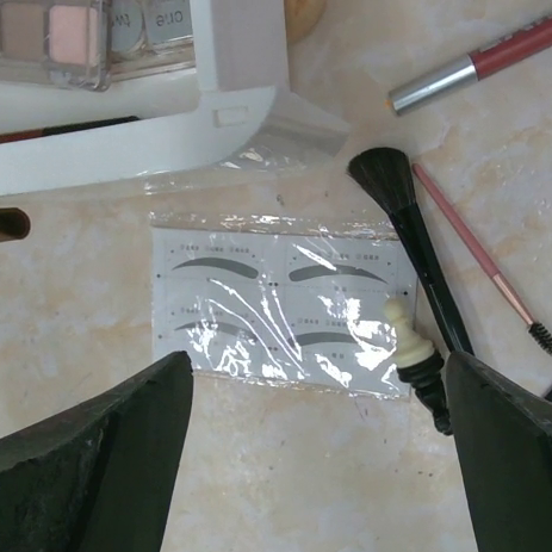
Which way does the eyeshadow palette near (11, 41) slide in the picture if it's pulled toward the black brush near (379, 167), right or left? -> right
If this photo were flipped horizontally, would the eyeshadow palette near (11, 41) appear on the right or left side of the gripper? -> right
